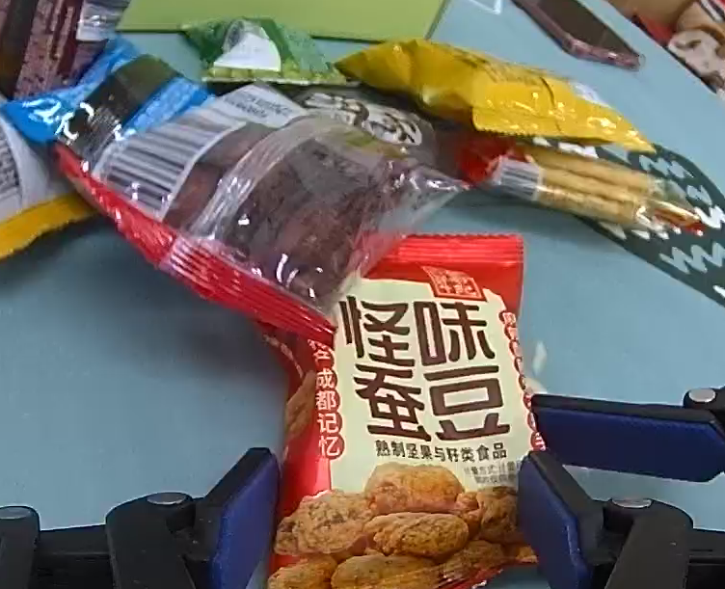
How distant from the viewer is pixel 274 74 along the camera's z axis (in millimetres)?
261

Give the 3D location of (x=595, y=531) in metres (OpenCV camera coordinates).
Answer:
(0.034, 0.035, 0.098)

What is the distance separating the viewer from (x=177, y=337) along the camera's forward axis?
19.2 centimetres

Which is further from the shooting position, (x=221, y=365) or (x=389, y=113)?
(x=389, y=113)

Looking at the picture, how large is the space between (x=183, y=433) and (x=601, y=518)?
107 millimetres

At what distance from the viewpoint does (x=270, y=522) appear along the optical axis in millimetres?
137

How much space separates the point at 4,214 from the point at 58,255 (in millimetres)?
26

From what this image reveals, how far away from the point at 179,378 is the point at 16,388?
4.3cm

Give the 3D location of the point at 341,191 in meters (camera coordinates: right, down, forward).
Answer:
(-0.005, -0.024, 0.166)

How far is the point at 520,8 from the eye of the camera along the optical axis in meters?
0.493

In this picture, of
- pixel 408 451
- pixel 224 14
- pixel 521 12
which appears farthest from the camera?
pixel 521 12

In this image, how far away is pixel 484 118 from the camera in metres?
0.234

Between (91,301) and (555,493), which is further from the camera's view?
(91,301)

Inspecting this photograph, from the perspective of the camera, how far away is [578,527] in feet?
0.328

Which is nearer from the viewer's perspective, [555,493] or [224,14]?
[555,493]

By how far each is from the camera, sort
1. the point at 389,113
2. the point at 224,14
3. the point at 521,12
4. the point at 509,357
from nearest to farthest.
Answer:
1. the point at 509,357
2. the point at 389,113
3. the point at 224,14
4. the point at 521,12

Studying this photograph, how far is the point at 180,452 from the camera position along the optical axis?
0.548 ft

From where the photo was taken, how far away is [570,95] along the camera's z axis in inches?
10.28

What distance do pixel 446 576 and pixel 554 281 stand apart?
5.74 inches

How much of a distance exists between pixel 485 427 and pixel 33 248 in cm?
13.8

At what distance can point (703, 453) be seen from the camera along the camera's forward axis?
15.5 cm

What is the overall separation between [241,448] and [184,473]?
17 millimetres

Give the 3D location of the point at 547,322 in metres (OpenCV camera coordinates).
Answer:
(0.064, 0.010, 0.244)
